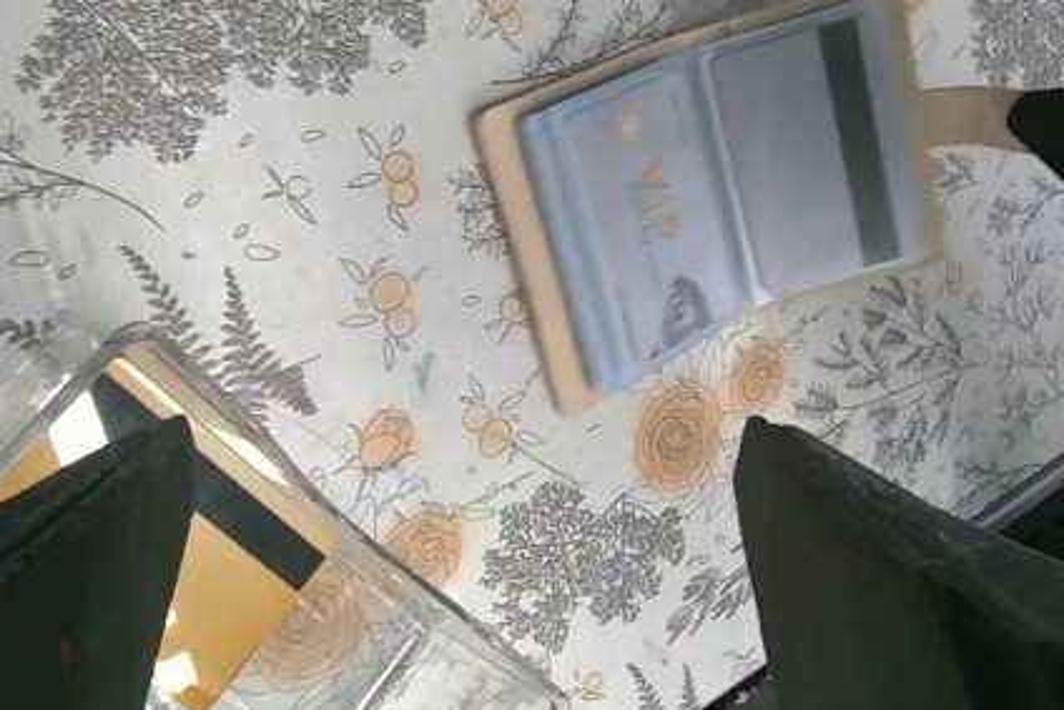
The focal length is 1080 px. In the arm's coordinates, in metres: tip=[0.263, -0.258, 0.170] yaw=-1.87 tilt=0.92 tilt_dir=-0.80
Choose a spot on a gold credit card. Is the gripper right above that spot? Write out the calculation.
Gold credit card: pixel (264, 533)
Spot straight below the gripper: (153, 331)
Error right in the image ~ 0.028 m
Error up in the image ~ -0.058 m
Image right, in the arm's axes = (cos(yaw), sin(yaw)) = (cos(-1.87), sin(-1.87)) = (-0.295, -0.956)
Image up, in the arm's axes = (-sin(yaw), cos(yaw)) = (0.956, -0.295)
Move = error right * image right + error up * image up = 0.028 * (-0.295, -0.956) + (-0.058) * (0.956, -0.295) = (-0.064, -0.010) m
Target = tip + move = (0.263, -0.258) + (-0.064, -0.010) = (0.199, -0.268) m
Length of the move = sqrt((-0.064)**2 + (-0.010)**2) = 0.065 m
Lined up (within 0.02 m)? 0.065 >= 0.02, so no
